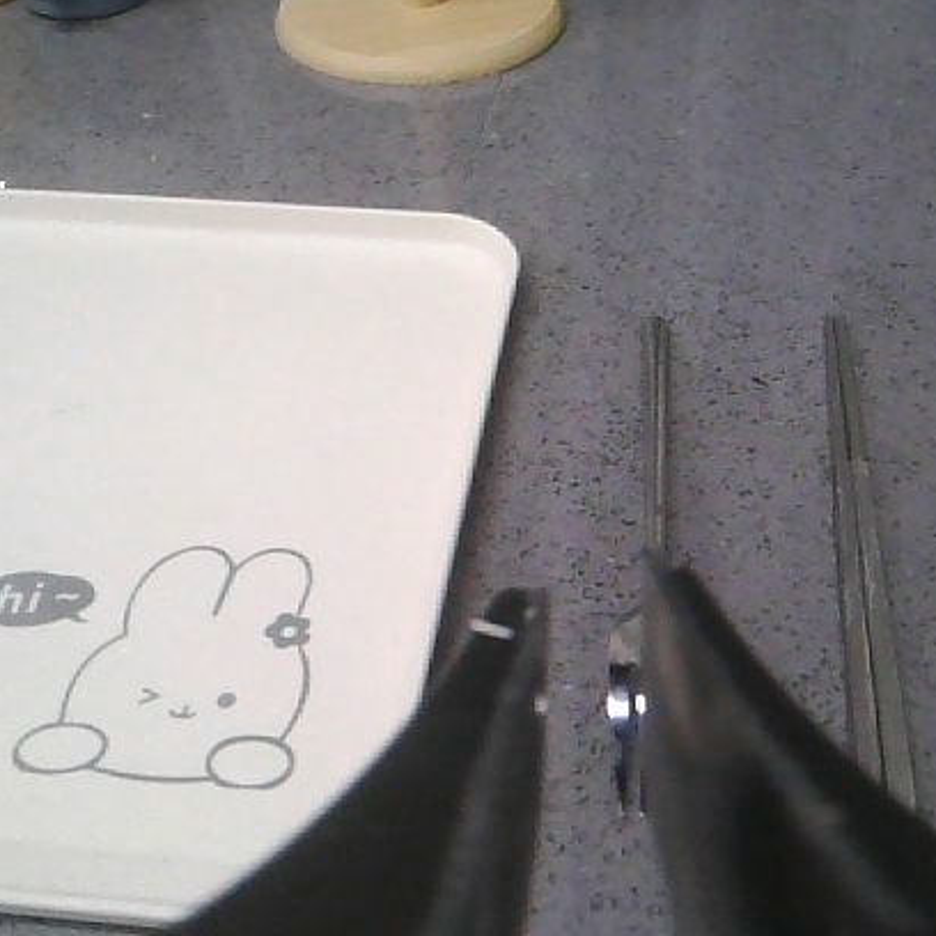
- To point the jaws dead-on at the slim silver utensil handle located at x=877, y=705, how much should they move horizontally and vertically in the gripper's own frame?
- 7.0 centimetres right, then 10.8 centimetres down
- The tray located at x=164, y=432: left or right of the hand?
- left
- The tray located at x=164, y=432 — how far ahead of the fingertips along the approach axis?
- 22.8 centimetres
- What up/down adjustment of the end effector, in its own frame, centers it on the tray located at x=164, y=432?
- 7.6 centimetres down
